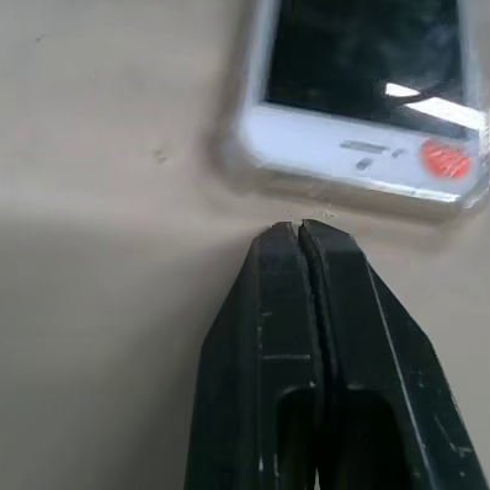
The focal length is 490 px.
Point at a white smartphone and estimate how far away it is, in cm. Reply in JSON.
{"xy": [363, 100], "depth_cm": 11.6}
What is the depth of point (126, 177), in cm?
10.5
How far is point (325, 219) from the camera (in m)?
0.107
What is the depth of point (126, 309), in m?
0.093
